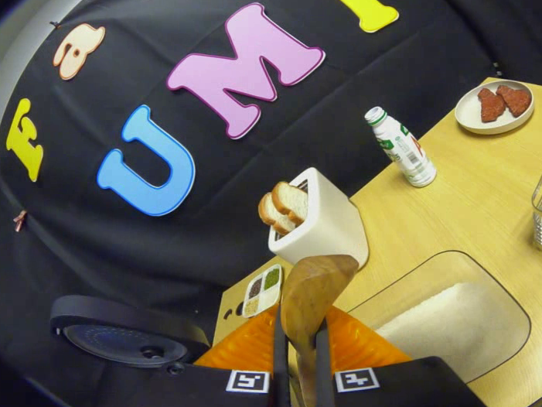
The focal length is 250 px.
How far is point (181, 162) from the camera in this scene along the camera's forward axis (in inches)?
26.87

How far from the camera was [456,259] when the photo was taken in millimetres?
287

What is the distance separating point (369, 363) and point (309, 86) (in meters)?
0.687

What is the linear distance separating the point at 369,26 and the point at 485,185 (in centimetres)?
59.3

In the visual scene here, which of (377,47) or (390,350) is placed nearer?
(390,350)

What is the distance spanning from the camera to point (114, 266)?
78.6 cm

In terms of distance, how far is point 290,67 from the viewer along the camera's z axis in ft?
1.905

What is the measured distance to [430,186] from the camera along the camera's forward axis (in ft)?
1.453

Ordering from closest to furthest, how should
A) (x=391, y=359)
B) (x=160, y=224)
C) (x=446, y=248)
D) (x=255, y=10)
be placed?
(x=391, y=359) < (x=446, y=248) < (x=255, y=10) < (x=160, y=224)

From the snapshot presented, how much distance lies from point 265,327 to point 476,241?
0.357 metres

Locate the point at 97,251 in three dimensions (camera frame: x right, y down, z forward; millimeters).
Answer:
(-677, 209, 766)

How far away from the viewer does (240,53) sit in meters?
0.563

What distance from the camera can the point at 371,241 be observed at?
0.483 meters

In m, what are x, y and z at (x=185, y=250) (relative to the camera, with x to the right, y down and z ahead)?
(-0.283, 0.174, 0.775)

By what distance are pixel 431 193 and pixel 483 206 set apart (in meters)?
0.135

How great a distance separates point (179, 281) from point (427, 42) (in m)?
1.234

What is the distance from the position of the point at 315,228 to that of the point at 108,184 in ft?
2.294

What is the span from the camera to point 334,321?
0.110m

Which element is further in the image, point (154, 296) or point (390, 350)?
point (154, 296)

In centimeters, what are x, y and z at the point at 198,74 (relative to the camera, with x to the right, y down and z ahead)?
(-21.5, -40.0, 58.6)

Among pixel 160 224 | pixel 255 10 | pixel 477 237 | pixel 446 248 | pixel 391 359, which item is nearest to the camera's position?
pixel 391 359

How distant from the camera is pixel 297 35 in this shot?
53.5cm

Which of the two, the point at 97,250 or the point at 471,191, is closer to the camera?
the point at 471,191
